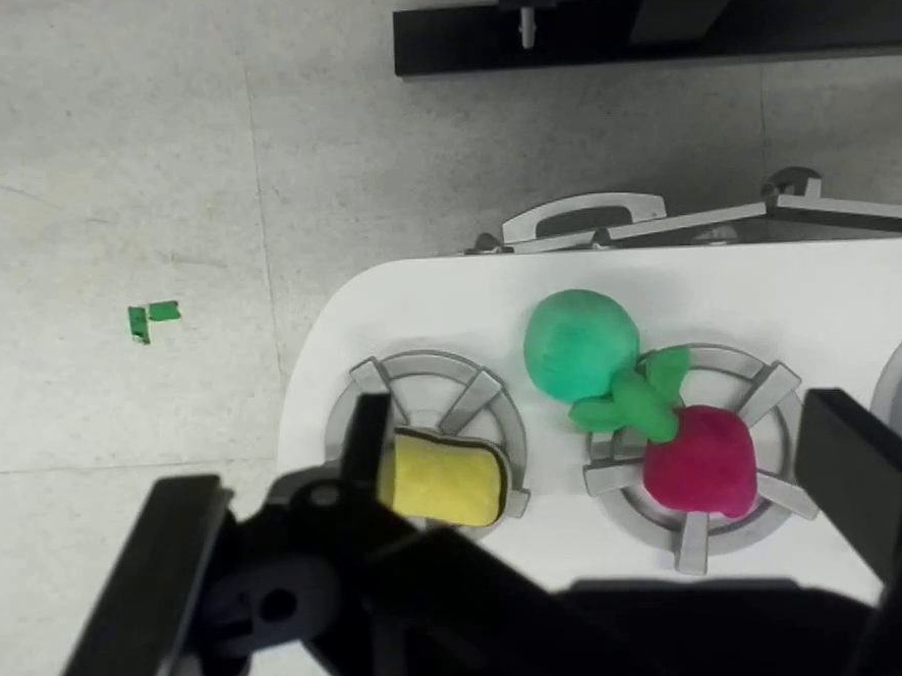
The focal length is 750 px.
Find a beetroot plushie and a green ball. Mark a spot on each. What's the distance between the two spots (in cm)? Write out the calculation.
Beetroot plushie: at (698, 468), depth ≈ 42.7 cm
Green ball: at (581, 333), depth ≈ 43.5 cm
Difference in the image plane ≈ 10.2 cm
Depth difference = 43.5 - 42.7 = 0.8 cm
Total distance = sqrt(difference in the image plane^2 + depth difference^2) = sqrt(10.2^2 + 0.8^2) = 10.2 cm
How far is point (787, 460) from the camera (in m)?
0.469
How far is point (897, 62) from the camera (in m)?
0.884
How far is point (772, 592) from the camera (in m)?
0.096
